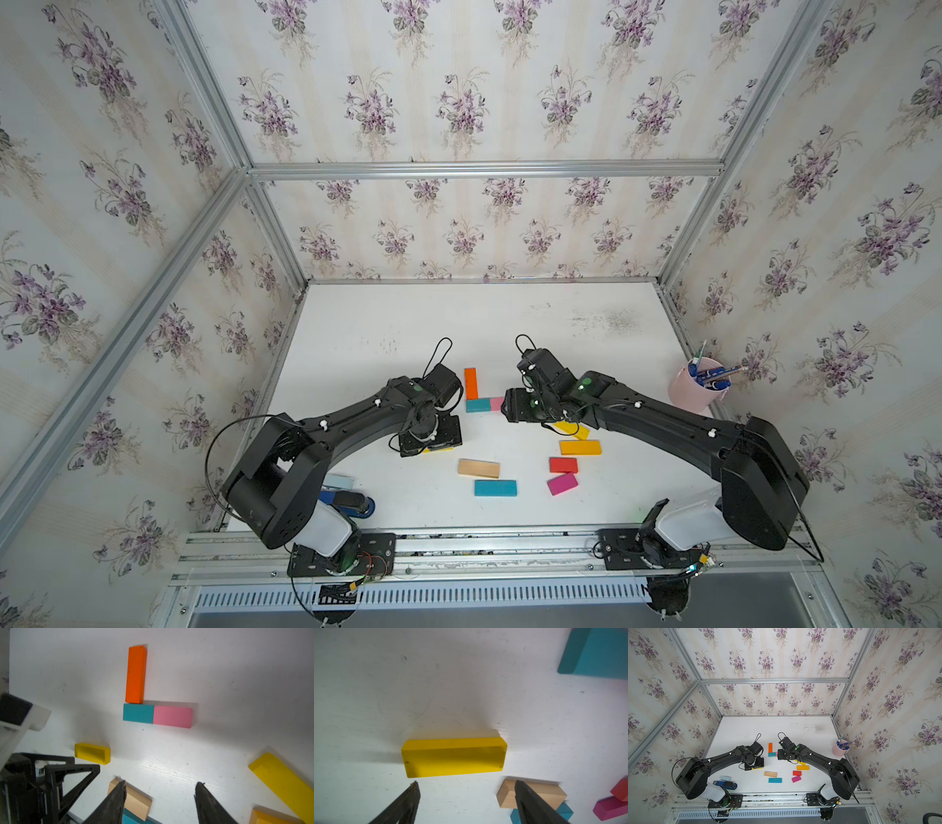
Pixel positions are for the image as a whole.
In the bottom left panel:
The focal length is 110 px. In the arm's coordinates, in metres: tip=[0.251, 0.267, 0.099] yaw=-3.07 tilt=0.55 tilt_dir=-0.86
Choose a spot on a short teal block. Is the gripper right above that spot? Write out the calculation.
Short teal block: at (138, 713)
Going straight down, the gripper lands at: (175, 758)
Offset right in the picture ≈ -0.057 m
Offset up in the picture ≈ 0.066 m
Picture right, in the arm's axes = (cos(yaw), sin(yaw)) = (cos(-3.07), sin(-3.07)) = (-0.997, -0.072)
Picture up, in the arm's axes = (-sin(yaw), cos(yaw)) = (0.072, -0.997)
Move = offset right × picture right + offset up × picture up = -0.057 × (-0.997, -0.072) + 0.066 × (0.072, -0.997) = (0.062, -0.062) m
New position = tip + move = (0.251, 0.267) + (0.062, -0.062) = (0.313, 0.205) m
Distance to move = √(0.062² + (-0.062)²) = 0.088 m
Lined up (within 0.02 m)? 0.088 ≥ 0.02, so no
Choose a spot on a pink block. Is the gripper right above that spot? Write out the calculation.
Pink block: at (172, 716)
Going straight down, the gripper lands at: (175, 758)
Offset right in the picture ≈ -0.002 m
Offset up in the picture ≈ 0.061 m
Picture right, in the arm's axes = (cos(yaw), sin(yaw)) = (cos(-3.07), sin(-3.07)) = (-0.997, -0.072)
Picture up, in the arm's axes = (-sin(yaw), cos(yaw)) = (0.072, -0.997)
Move = offset right × picture right + offset up × picture up = -0.002 × (-0.997, -0.072) + 0.061 × (0.072, -0.997) = (0.006, -0.061) m
New position = tip + move = (0.251, 0.267) + (0.006, -0.061) = (0.257, 0.206) m
Distance to move = √(0.006² + (-0.061)²) = 0.061 m
Lined up (within 0.02 m)? 0.061 ≥ 0.02, so no
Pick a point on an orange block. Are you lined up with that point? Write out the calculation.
Orange block: at (135, 674)
Going straight down, the gripper lands at: (175, 758)
Offset right in the picture ≈ -0.063 m
Offset up in the picture ≈ 0.125 m
Picture right, in the arm's axes = (cos(yaw), sin(yaw)) = (cos(-3.07), sin(-3.07)) = (-0.997, -0.072)
Picture up, in the arm's axes = (-sin(yaw), cos(yaw)) = (0.072, -0.997)
Move = offset right × picture right + offset up × picture up = -0.063 × (-0.997, -0.072) + 0.125 × (0.072, -0.997) = (0.072, -0.120) m
New position = tip + move = (0.251, 0.267) + (0.072, -0.120) = (0.323, 0.147) m
Distance to move = √(0.072² + (-0.120)²) = 0.140 m
Lined up (within 0.02 m)? 0.140 ≥ 0.02, so no
